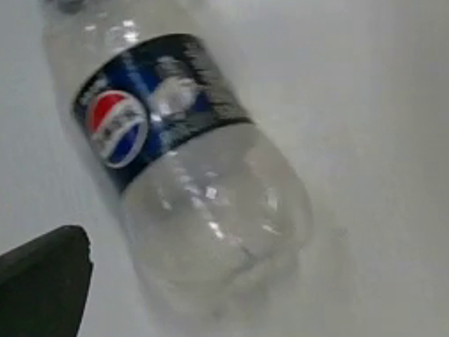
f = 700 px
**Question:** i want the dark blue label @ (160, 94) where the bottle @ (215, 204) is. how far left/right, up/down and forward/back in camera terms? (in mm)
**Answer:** Right: 19 mm, down: 37 mm, back: 3 mm

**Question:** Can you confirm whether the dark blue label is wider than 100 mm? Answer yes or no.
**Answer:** No

